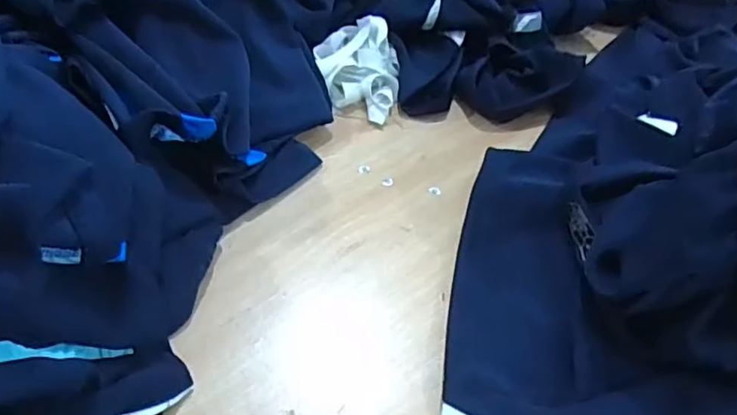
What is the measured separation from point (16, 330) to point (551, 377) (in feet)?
1.125

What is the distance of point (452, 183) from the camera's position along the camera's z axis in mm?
557

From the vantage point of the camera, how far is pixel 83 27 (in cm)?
47.2

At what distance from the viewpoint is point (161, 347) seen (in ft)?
1.356

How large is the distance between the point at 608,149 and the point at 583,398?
0.810 feet

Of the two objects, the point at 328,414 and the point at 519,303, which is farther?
the point at 519,303

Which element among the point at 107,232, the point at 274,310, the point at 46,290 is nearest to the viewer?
the point at 46,290

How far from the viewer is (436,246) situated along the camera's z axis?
19.87 inches

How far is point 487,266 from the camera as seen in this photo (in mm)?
486

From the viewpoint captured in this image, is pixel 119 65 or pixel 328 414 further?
pixel 119 65

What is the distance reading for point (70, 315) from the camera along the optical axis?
348 millimetres

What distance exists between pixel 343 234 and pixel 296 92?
14.9 cm

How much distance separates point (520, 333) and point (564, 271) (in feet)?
0.243

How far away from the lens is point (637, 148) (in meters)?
0.555

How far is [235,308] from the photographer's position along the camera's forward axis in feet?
1.480

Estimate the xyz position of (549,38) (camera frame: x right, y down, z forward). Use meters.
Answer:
(0.205, -0.191, 0.674)

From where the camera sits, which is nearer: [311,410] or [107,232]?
[107,232]

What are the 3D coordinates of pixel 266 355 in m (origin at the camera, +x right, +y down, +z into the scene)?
(-0.074, 0.108, 0.429)

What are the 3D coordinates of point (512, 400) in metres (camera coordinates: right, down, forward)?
(0.100, 0.134, 0.413)

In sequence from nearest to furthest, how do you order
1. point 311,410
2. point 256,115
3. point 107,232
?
point 107,232 → point 311,410 → point 256,115

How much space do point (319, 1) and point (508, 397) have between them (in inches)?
16.81

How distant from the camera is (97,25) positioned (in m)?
0.480

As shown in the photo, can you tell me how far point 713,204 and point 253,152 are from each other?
0.349 metres
